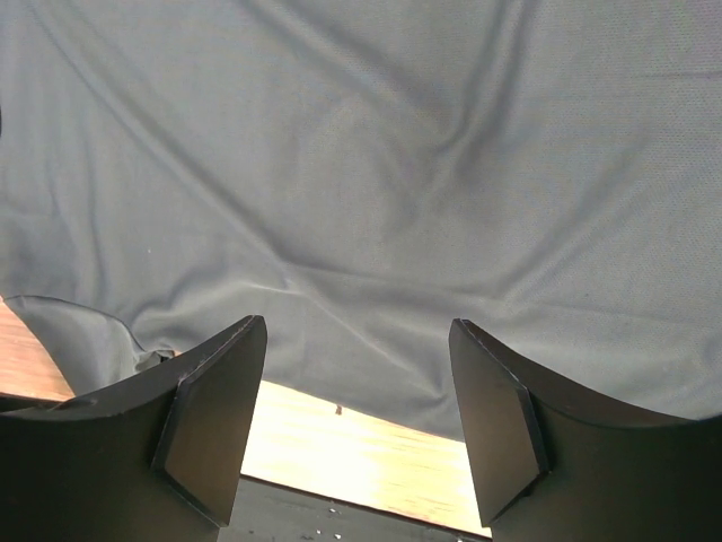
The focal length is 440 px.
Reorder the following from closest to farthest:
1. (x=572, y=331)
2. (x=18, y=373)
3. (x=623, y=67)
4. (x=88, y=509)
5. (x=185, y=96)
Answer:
(x=88, y=509) → (x=623, y=67) → (x=572, y=331) → (x=185, y=96) → (x=18, y=373)

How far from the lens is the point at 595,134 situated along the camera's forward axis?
199mm

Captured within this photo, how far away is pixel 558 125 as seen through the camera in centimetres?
20.2

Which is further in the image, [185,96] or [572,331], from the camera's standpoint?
[185,96]

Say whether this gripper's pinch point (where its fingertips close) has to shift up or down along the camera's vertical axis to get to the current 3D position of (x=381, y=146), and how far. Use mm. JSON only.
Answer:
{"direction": "up", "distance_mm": 84}

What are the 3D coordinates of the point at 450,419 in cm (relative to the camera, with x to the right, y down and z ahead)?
(5.6, 9.4, 27.9)

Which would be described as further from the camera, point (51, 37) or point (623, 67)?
point (51, 37)

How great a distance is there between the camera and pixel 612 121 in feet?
0.638

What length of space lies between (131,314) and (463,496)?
286 millimetres

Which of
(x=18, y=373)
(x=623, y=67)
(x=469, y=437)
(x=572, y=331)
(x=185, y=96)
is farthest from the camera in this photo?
(x=18, y=373)

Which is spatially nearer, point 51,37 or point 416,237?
point 416,237

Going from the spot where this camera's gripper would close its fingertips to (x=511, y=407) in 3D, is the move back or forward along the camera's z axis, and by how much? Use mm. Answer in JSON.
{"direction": "back", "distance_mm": 63}

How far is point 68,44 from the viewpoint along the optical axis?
0.282 metres

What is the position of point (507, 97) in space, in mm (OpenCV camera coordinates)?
(68, -81, 206)

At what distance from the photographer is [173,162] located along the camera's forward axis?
0.936ft

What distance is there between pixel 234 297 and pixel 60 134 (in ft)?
0.562

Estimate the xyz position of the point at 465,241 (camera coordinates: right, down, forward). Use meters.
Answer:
(0.055, -0.016, 0.236)

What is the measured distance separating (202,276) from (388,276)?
5.44 inches

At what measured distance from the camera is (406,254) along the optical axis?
0.251 m

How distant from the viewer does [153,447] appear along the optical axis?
0.235 ft

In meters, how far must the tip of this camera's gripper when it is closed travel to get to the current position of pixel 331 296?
0.130

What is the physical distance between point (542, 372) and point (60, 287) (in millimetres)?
408

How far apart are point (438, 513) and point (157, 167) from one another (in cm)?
30.9

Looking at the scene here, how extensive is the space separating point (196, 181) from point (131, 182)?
57mm

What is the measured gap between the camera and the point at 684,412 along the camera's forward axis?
8.96 inches

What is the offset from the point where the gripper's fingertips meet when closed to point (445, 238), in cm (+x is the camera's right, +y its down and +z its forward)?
(4.7, -3.5, 9.0)

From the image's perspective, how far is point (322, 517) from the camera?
1.181 ft
